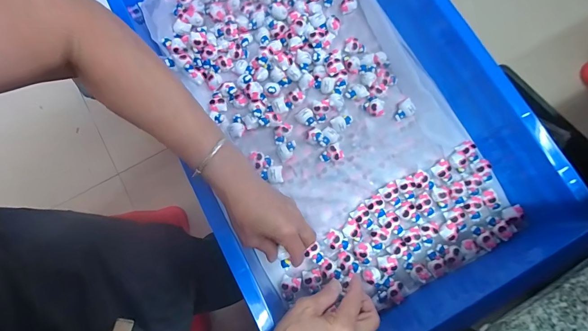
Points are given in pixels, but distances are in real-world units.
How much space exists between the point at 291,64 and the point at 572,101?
3.771ft

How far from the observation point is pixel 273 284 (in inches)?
16.70

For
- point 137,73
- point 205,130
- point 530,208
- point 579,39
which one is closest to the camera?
point 137,73

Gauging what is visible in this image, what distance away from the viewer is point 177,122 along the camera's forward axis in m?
0.301

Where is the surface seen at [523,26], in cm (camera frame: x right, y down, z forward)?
(87.3, -52.8, 118.4)

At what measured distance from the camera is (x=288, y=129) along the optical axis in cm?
46.9

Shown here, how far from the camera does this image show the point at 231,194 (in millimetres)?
322

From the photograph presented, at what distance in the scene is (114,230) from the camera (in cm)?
44.6

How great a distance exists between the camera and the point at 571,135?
88.9cm

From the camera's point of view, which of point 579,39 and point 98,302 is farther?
point 579,39

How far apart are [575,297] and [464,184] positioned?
228mm

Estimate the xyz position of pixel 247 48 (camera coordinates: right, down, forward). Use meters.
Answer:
(-0.076, -0.191, 0.506)

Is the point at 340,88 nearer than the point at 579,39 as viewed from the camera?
Yes

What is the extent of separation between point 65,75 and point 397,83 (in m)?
0.430

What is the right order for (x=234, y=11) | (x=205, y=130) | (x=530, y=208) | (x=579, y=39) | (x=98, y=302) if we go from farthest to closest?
(x=579, y=39) > (x=234, y=11) > (x=530, y=208) > (x=98, y=302) > (x=205, y=130)

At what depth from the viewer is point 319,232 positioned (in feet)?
1.468

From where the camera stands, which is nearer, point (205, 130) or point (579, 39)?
point (205, 130)

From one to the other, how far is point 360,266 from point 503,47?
1227 millimetres

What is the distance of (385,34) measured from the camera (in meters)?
0.513

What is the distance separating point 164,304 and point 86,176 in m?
0.758

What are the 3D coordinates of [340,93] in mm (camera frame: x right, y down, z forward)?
(72, -112, 486)

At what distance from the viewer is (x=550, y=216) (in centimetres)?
40.2
